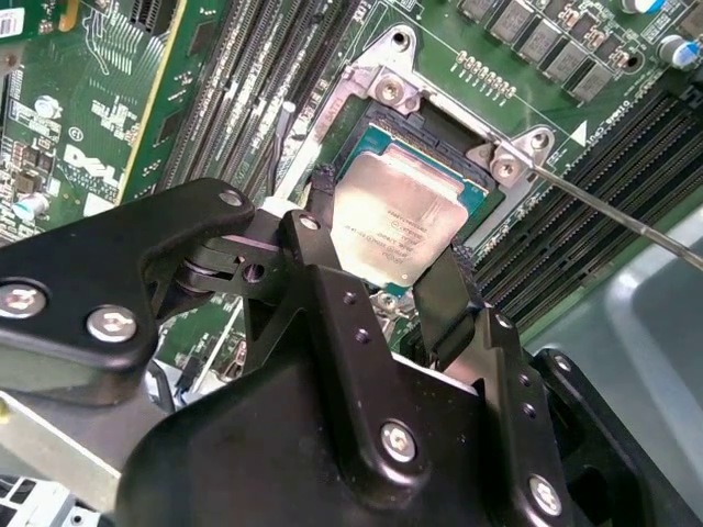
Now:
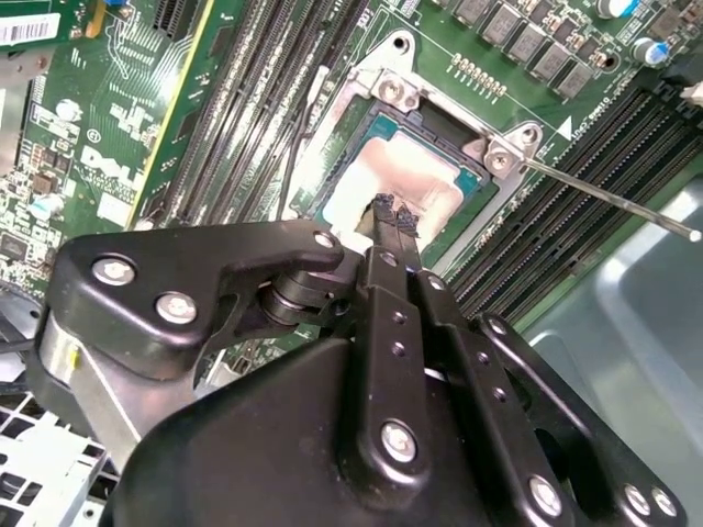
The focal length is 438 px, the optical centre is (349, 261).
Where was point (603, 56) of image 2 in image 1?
[625, 55]
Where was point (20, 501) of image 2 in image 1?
[12, 498]
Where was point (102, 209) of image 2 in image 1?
[88, 209]
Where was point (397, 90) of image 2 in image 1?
[395, 91]
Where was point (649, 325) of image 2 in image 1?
[662, 348]
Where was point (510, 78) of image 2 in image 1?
[520, 78]
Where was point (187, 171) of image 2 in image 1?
[174, 172]
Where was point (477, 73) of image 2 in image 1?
[484, 72]
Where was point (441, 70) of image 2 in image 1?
[444, 69]
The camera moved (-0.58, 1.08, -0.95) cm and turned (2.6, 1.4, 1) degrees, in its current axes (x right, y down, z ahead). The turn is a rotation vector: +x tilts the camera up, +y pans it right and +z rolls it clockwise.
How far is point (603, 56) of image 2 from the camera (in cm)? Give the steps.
Same point in image 1: (625, 55)
Lens distortion: small
Corrected for the turn = (625, 55) rotated by (-2.6, -1.4, -1) degrees = (602, 77)
Shift in y = 77 - 56 = 21 px
Pixels from centre = 77 - 261 = -184 px
Depth = (focal length * move down - pixels from centre * move ahead) / shift = (438 * 1.08 - (-184) * (-0.95)) / 21 = (473.04 - 174.8) / 21 = 298.24 / 21 = 14.2 cm
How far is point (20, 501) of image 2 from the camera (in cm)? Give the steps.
Same point in image 1: (12, 498)
Lens distortion: small
Corrected for the turn = (12, 498) rotated by (-2.6, -1.4, -1) degrees = (-10, 536)
Shift in y = 536 - 501 = 35 px
Pixels from centre = 536 - 261 = 275 px
Depth = (focal length * move down - pixels from centre * move ahead) / shift = (438 * 1.08 - 275 * (-0.95)) / 35 = (473.04 - (-261.25)) / 35 = 734.29 / 35 = 21.0 cm
